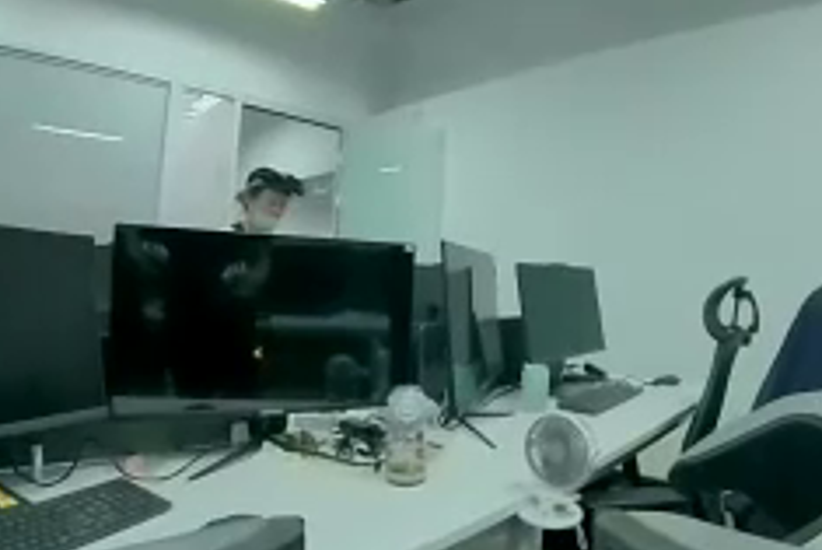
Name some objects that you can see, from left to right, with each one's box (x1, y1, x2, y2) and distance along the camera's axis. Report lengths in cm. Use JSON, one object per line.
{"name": "black computer monitor", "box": [108, 224, 413, 410], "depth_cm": 96.3}
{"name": "clear plastic bottle", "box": [381, 385, 437, 487], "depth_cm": 94.2}
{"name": "black computer monitor", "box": [409, 263, 455, 403], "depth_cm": 133.6}
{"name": "black computer monitor", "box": [441, 242, 500, 413], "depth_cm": 133.5}
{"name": "black computer monitor", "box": [518, 263, 605, 368], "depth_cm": 176.6}
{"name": "white round object", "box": [518, 490, 584, 532], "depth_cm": 87.0}
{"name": "white round object", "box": [525, 413, 595, 497], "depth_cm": 93.1}
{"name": "black keyboard", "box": [556, 382, 640, 417], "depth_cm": 167.0}

